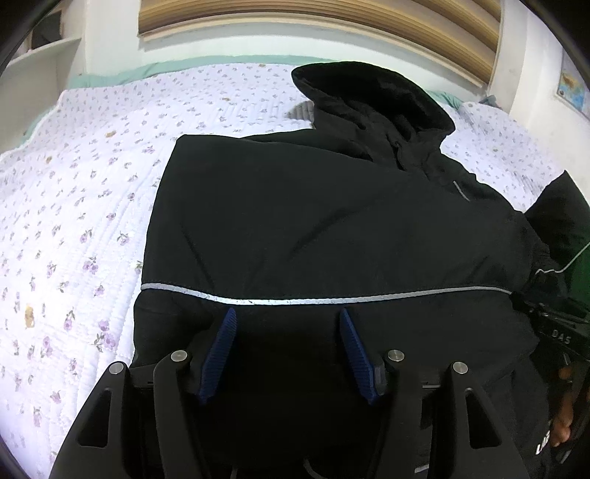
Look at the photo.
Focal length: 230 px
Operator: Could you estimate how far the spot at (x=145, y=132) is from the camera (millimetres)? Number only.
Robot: 258
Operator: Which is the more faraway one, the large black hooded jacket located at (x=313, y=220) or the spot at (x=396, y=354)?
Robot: large black hooded jacket located at (x=313, y=220)
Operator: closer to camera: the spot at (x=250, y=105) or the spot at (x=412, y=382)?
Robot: spot at (x=412, y=382)
